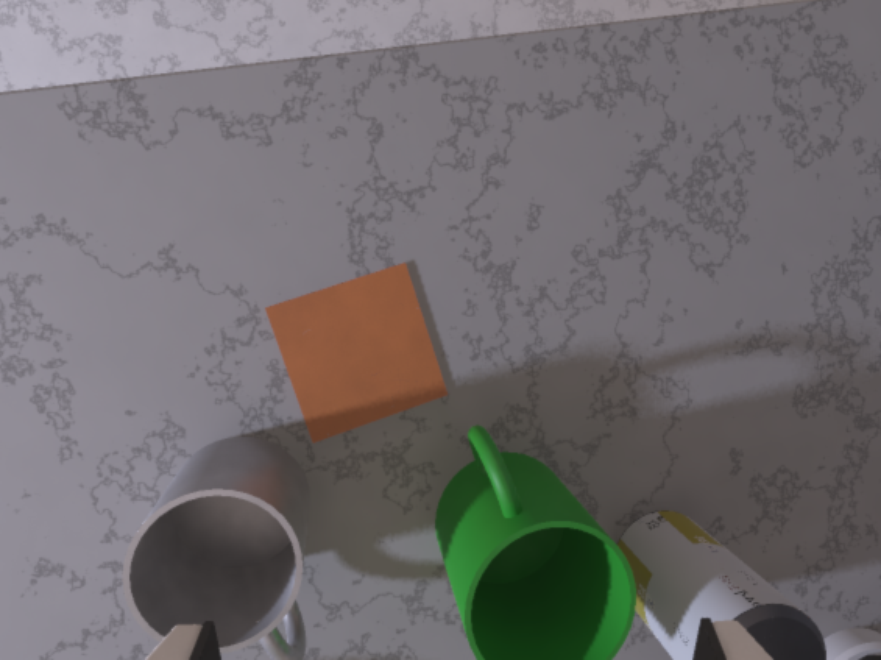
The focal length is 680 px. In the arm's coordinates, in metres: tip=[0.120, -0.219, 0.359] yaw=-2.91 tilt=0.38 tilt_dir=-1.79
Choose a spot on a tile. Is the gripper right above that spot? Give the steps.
Tile: at (357, 351)
Where the gripper would land: (381, 371)
Error right in the image ≈ -0.014 m
Error up in the image ≈ 0.013 m
Image right, in the arm's axes = (cos(yaw), sin(yaw)) = (cos(-2.91), sin(-2.91)) = (-0.973, -0.230)
Image up, in the arm's axes = (-sin(yaw), cos(yaw)) = (0.230, -0.973)
Move = error right * image right + error up * image up = -0.014 * (-0.973, -0.230) + 0.013 * (0.230, -0.973) = (0.017, -0.009) m
Goal = tip + move = (0.120, -0.219) + (0.017, -0.009) = (0.137, -0.228) m
Distance to move = sqrt(0.017^2 + (-0.009)^2) = 0.019 m
Lined up (within 0.02 m)? 0.019 < 0.02, so yes
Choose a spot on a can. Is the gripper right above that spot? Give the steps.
Can: at (708, 587)
Where the gripper would land: (381, 371)
Error right in the image ≈ 0.163 m
Error up in the image ≈ -0.102 m
Image right, in the arm's axes = (cos(yaw), sin(yaw)) = (cos(-2.91), sin(-2.91)) = (-0.973, -0.230)
Image up, in the arm's axes = (-sin(yaw), cos(yaw)) = (0.230, -0.973)
Move = error right * image right + error up * image up = 0.163 * (-0.973, -0.230) + (-0.102) * (0.230, -0.973) = (-0.182, 0.062) m
Goal = tip + move = (0.120, -0.219) + (-0.182, 0.062) = (-0.062, -0.157) m
Distance to move = sqrt((-0.182)^2 + 0.062^2) = 0.192 m
Lined up (within 0.02 m)? 0.192 >= 0.02, so no
